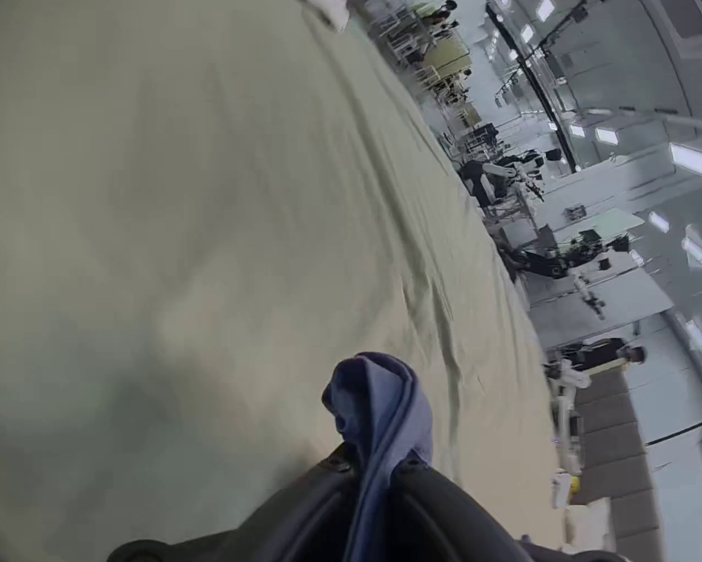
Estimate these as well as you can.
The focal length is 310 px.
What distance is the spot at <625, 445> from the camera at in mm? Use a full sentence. The range from the camera to the spot at <625, 445> is 761 mm.
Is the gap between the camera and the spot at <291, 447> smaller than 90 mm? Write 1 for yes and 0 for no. 0
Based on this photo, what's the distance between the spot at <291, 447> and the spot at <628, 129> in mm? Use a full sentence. The actual distance between the spot at <291, 447> and the spot at <628, 129> is close to 7892 mm.
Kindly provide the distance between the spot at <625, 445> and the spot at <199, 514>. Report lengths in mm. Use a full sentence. The spot at <625, 445> and the spot at <199, 514> sit about 1384 mm from each other.
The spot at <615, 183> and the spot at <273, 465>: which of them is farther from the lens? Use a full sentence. Between the spot at <273, 465> and the spot at <615, 183>, the one that lies farther from the camera is the spot at <615, 183>.
